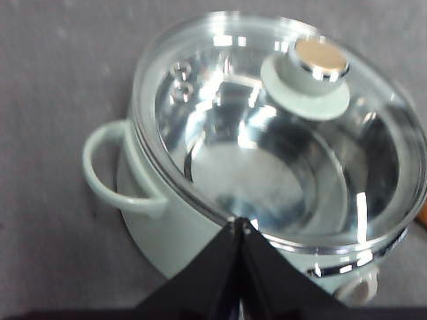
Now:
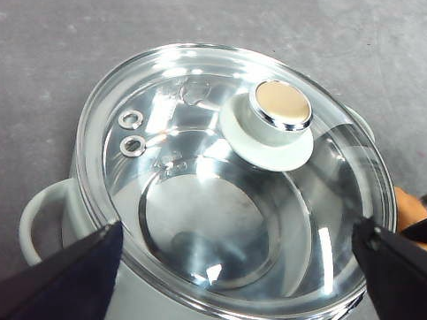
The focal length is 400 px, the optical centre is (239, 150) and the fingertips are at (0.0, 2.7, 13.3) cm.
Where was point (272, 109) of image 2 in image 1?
[311, 60]
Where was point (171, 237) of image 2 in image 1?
[214, 191]
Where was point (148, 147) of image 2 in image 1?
[197, 110]
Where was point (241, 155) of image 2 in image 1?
[281, 104]
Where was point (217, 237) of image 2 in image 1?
[256, 195]
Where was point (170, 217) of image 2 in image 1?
[213, 174]
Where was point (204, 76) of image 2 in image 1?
[248, 46]
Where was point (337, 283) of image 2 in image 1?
[369, 227]
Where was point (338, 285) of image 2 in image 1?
[370, 229]
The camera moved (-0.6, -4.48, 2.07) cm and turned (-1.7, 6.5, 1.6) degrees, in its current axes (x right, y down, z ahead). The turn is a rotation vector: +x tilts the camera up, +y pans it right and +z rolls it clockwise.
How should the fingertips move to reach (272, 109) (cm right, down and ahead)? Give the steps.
In image 1: (311, 60)
Lens distortion: small
Corrected for the turn = (311, 60) rotated by (1.7, -6.5, -1.6) degrees = (263, 47)
Shift in y = 47 - 109 = -62 px
Pixels from centre = 47 - 150 = -103 px
Depth = (focal length · move down - pixels from centre · move ahead) / shift = (400 · (-4.48) - (-103) · 2.07) / (-62) = (-1792 - (-213.21)) / (-62) = -1578.79 / (-62) = 25.5 cm
Right of the camera = (x - centre x) · depth / focal length = (272 - 239) · 25.5 / 400 = 2.1 cm
Down from the camera = (y - centre y) · depth / focal length = (109 - 150) · 25.5 / 400 = -2.6 cm
From the fingertips = (right, down, depth) - fingertips = (2.1, -2.6, 25.5) - (0.0, 2.7, 13.3) = (2.1, -5.3, 12.2) cm
Between the fingers? no
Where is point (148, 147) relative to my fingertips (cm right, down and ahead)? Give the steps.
In image 1: (197, 110)
Lens distortion: small
Corrected for the turn = (197, 110) rotated by (1.7, -6.5, -1.6) degrees = (149, 99)
Shift in y = 99 - 147 = -48 px
Pixels from centre = 99 - 150 = -51 px
Depth = (focal length · move down - pixels from centre · move ahead) / shift = (400 · (-4.48) - (-51) · 2.07) / (-48) = (-1792 - (-105.57)) / (-48) = -1686.43 / (-48) = 35.1 cm
Right of the camera = (x - centre x) · depth / focal length = (148 - 239) · 35.1 / 400 = -8.0 cm
Down from the camera = (y - centre y) · depth / focal length = (147 - 150) · 35.1 / 400 = -0.3 cm
From the fingertips = (right, down, depth) - fingertips = (-8.0, -0.3, 35.1) - (0.0, 2.7, 13.3) = (-8.0, -3.0, 21.8) cm
Between the fingers? no
